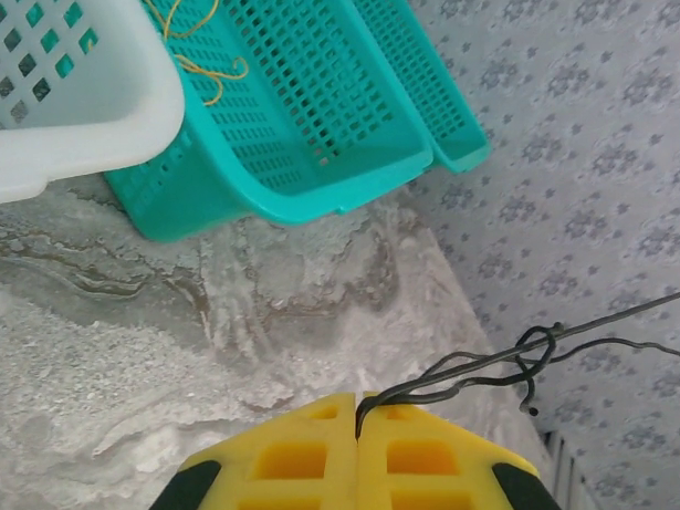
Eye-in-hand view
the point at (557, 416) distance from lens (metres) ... 0.613
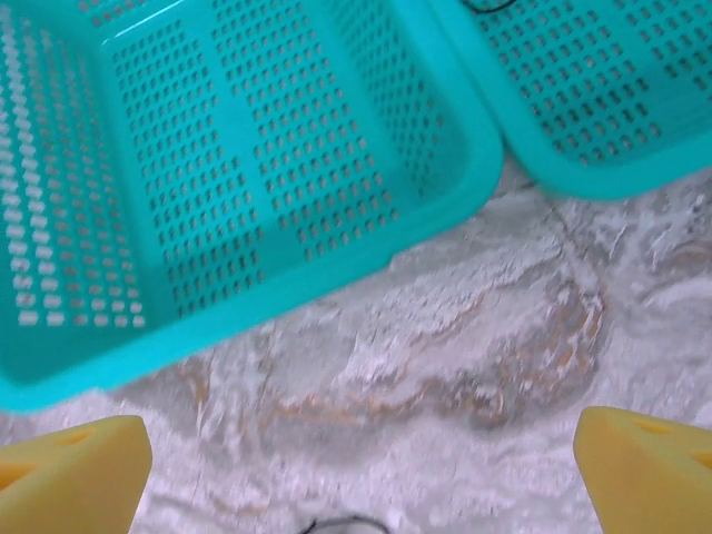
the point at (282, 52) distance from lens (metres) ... 0.337
